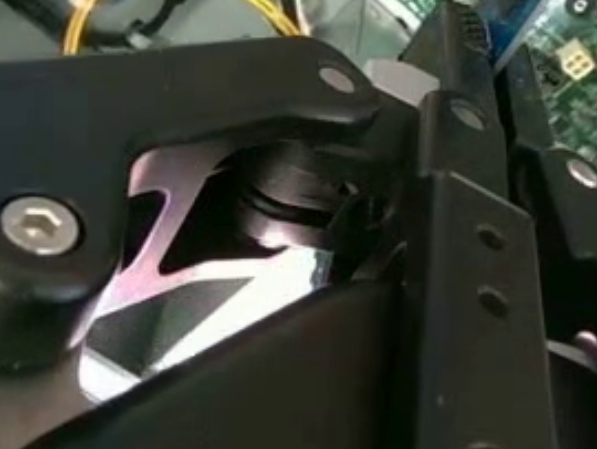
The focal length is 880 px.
Q1. Please tell me the depth of the spot at pixel <496, 18> as seen from the camera. No need to be exact. Tell me briefly.
A1. 6in, roughly.

Q2. Does the spot at pixel <573, 239> appear closer to the camera than the spot at pixel <370, 388> in this picture?
A2. No

Q3. Looking at this photo, what's the depth of the spot at pixel <476, 379>? No need to be exact. Tell me briefly.
A3. Depth: 3in.

Q4. what depth is the spot at pixel <376, 175> at
No need to be exact. Tell me briefly.
A4. Maybe 5in.

Q5. What's the as-the-crow-flies distance from the spot at pixel <376, 175> to the spot at pixel <476, 379>? No need to be exact. Tell me briefly.
A5. Roughly 2in in a straight line.

Q6. the camera and the spot at pixel <270, 89> less than 3in apart?
A6. No

